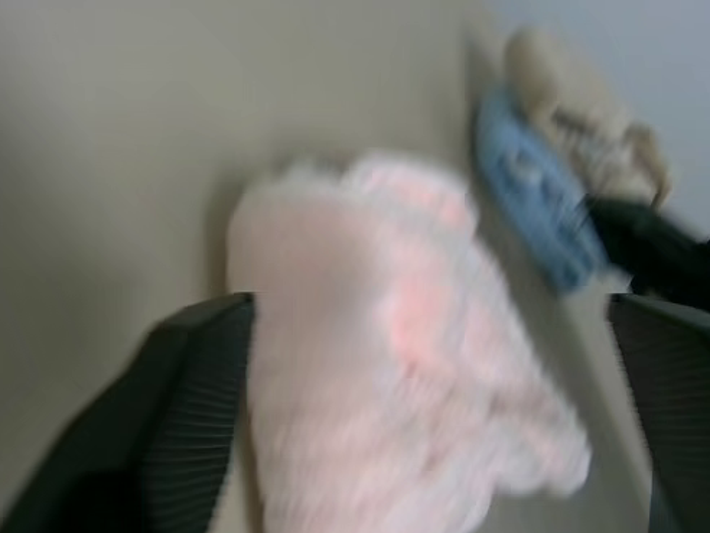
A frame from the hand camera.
**Question:** Give an estimate of the distance between the blue cloth @ (533, 191) and pixel (664, 306). [cm] A rough figure will do. Don't use digits.
**Answer:** Thirty-one centimetres.

**Question:** Quick one: the blue cloth @ (533, 191) nearer the lens than pixel (344, 405)?
**Answer:** No.

**Question:** Does the gap between the lens and pixel (362, 244) exceed 8 centimetres?
**Answer:** Yes.

**Question:** Would you say pixel (378, 309) sits under 40 centimetres away from the camera?
**Answer:** Yes.

**Question:** Compute the depth of pixel (664, 306) in camera coordinates. [cm] A rough figure will do. Don't use digits.
**Answer:** Nine centimetres.

**Question:** Find the depth of pixel (562, 98). [cm] A rough figure will do. Don't use digits.
**Answer:** Thirty-nine centimetres.

**Question:** Give me the depth of pixel (609, 171). [cm] A rough figure will do. Don't use digits.
**Answer:** Forty centimetres.

**Question:** For this image, determine the depth of pixel (530, 163). [cm] A rough figure will do. Don't use digits.
**Answer:** Thirty-nine centimetres.

